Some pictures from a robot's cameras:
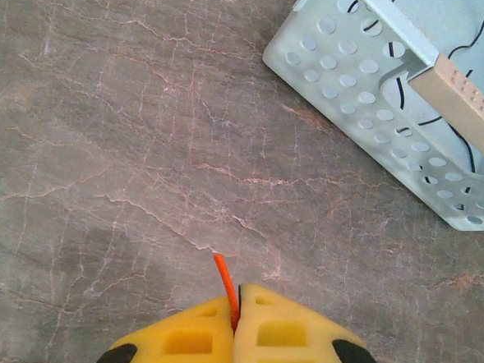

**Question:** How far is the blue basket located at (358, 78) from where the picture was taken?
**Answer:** 168 mm

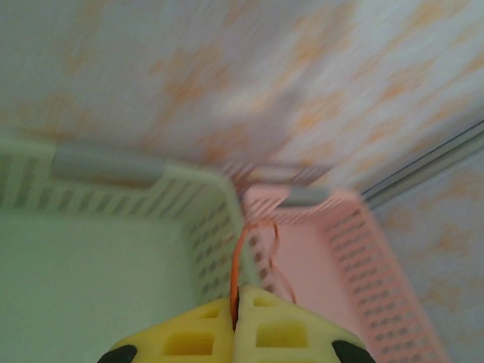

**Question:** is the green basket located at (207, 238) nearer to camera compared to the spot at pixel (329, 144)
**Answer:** Yes

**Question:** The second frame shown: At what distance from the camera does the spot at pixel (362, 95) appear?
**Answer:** 314 mm

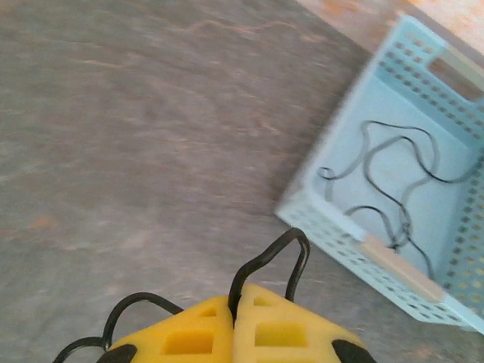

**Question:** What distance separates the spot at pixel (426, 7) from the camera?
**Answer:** 403 mm

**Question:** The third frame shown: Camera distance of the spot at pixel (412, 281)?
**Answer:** 255 mm

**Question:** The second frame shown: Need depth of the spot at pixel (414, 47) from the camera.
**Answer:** 274 mm

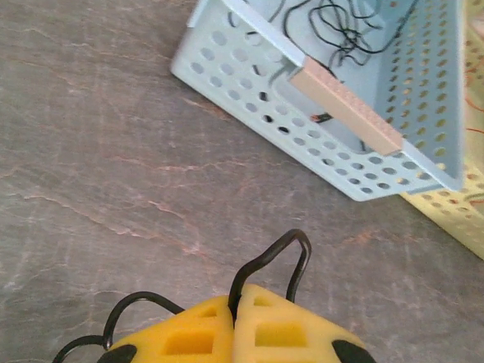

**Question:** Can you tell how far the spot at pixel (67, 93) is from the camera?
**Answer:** 183 mm

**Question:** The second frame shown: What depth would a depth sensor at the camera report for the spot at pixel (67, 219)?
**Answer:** 264 mm

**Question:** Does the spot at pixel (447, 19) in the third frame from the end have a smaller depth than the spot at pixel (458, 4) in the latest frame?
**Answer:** Yes

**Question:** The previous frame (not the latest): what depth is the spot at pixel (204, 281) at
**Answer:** 286 mm

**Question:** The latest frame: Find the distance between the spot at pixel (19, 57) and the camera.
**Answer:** 175 mm

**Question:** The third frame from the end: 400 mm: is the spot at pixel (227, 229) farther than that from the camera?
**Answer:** No

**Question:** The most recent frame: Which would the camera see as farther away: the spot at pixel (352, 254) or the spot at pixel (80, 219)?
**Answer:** The spot at pixel (352, 254)

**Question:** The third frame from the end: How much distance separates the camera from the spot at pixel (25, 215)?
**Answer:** 243 mm

